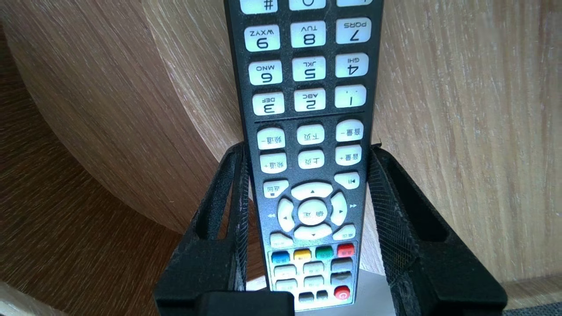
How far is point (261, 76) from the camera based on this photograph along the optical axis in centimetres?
9.8

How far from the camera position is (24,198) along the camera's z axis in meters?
0.194

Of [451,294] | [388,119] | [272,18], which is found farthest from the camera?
[388,119]

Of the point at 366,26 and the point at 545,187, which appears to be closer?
the point at 366,26

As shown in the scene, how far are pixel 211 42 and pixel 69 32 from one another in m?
0.157

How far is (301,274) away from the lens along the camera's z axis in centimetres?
13.2

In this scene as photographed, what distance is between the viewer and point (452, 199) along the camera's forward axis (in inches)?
6.02

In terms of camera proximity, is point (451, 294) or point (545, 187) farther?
point (545, 187)

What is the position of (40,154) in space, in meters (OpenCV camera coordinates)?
(-0.180, -0.004, 0.215)

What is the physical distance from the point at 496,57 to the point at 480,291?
10.5 centimetres

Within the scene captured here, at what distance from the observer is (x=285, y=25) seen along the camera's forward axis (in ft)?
0.299

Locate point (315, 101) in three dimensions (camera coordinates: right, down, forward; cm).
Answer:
(1.3, -2.1, 10.2)

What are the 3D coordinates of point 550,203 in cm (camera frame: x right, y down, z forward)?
(15.3, 2.5, 15.7)

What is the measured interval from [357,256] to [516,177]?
0.099m

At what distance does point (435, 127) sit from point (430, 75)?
2.5 cm

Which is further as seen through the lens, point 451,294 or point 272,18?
point 272,18

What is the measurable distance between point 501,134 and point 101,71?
0.259m

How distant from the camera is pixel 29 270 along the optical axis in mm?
178

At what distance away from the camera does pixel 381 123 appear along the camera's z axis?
0.426ft

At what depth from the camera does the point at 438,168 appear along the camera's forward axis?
0.143m

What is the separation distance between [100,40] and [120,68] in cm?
2.2

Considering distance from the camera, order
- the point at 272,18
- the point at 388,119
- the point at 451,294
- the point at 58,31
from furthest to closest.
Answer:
1. the point at 58,31
2. the point at 388,119
3. the point at 272,18
4. the point at 451,294

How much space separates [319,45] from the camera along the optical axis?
0.309ft
